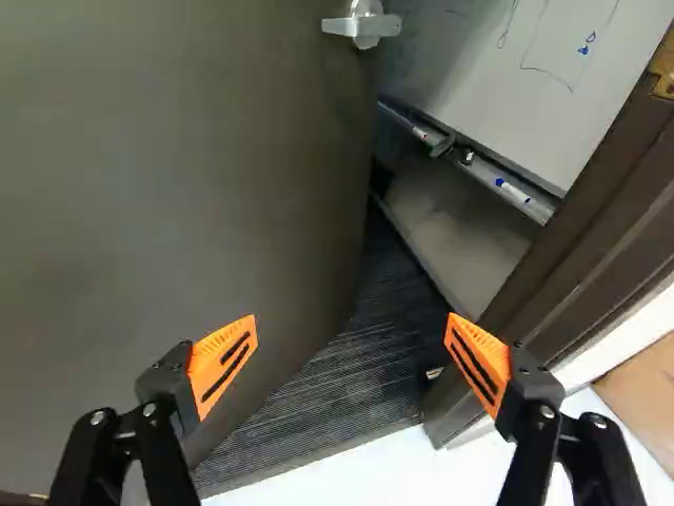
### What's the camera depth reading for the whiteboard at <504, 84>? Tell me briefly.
That's 68.0 centimeters.

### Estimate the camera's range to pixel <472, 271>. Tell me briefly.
Around 112.6 centimeters.

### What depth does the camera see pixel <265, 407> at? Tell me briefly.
Around 86.5 centimeters.

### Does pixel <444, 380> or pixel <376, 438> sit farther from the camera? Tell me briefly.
Pixel <376, 438>, by depth.

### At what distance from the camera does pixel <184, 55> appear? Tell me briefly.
It's about 27.3 centimeters away.

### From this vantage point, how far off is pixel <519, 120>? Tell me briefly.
It's about 66.1 centimeters away.

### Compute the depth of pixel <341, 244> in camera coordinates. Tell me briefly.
Maybe 74.0 centimeters.

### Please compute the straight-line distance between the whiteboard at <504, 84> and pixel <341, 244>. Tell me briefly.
About 63.1 centimeters apart.

